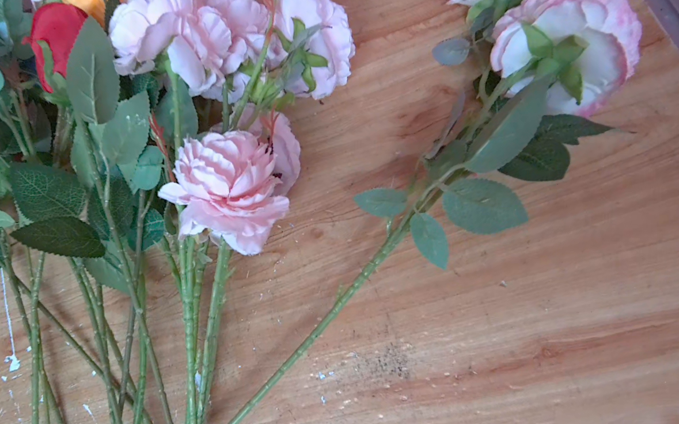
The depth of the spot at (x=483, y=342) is 26.6 centimeters.
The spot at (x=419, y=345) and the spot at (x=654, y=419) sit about 12.4 centimeters from each other.
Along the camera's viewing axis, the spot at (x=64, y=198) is 24.2 centimeters out.
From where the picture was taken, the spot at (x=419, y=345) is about 26.7 centimeters away.
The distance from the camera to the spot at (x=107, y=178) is 24.0 centimeters.
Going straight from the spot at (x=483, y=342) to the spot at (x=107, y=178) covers 26.8 centimeters.
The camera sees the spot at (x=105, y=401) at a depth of 26.2 centimeters.
